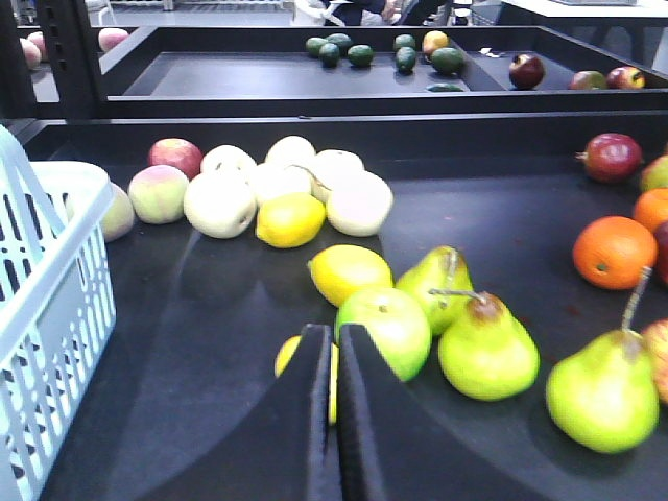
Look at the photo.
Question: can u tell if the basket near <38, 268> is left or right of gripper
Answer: Left.

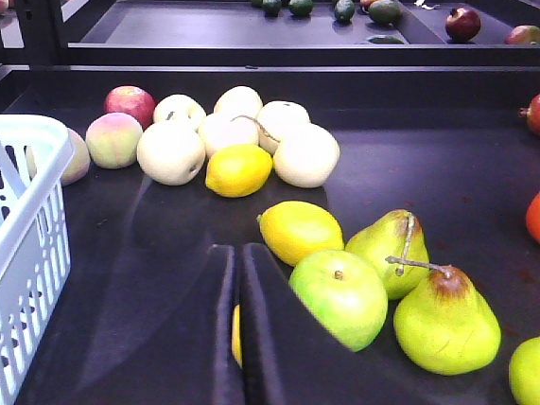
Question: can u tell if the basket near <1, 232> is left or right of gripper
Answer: Left.

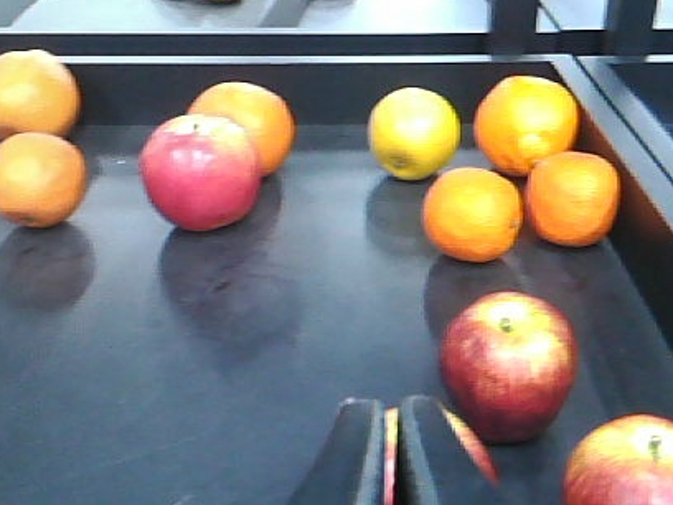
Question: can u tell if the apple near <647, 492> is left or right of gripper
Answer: Right.

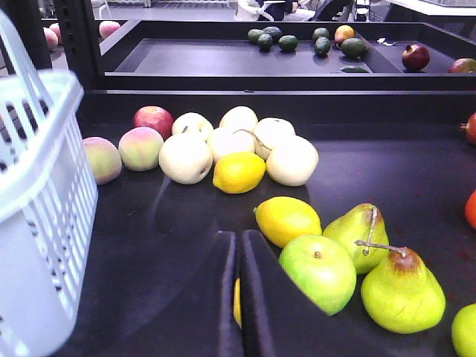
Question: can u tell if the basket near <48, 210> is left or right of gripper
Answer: Left.

